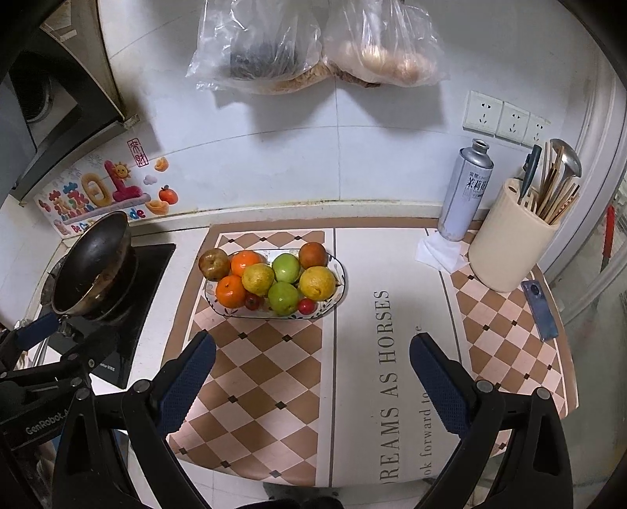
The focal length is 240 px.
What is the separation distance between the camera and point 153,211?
58.3 centimetres

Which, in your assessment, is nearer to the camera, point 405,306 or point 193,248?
point 405,306

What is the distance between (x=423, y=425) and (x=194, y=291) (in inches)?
20.17

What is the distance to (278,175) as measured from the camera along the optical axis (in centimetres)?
50.4

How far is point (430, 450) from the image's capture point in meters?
0.257

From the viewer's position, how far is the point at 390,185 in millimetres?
508

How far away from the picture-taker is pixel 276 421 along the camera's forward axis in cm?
31.8

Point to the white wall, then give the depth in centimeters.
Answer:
(274, 157), 46.6 centimeters

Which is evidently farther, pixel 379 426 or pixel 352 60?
pixel 379 426

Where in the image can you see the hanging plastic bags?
[314,43]

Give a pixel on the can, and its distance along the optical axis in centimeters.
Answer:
(466,188), 39.6 centimeters

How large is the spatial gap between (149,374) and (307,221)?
49.9 centimetres

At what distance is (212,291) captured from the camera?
45.7cm

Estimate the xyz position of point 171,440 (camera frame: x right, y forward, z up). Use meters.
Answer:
(-0.247, 0.288, -0.308)

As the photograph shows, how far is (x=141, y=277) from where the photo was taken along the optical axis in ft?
1.703

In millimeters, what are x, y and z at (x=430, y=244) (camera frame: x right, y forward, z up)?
(264, 494, 48)

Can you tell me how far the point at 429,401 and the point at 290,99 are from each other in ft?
1.866

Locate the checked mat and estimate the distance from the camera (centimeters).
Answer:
(255, 372), 37.1 centimeters

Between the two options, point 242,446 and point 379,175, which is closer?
point 242,446

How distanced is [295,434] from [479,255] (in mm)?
483

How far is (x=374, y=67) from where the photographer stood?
23.1 cm
